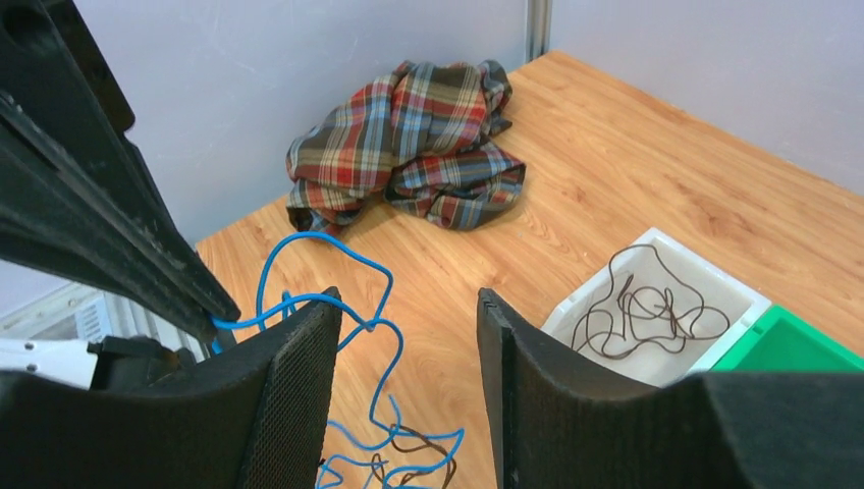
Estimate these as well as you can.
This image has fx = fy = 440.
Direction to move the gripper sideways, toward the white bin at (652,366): right.
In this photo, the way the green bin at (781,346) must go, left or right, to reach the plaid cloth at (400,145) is left.
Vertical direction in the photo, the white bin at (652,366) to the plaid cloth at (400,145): up.
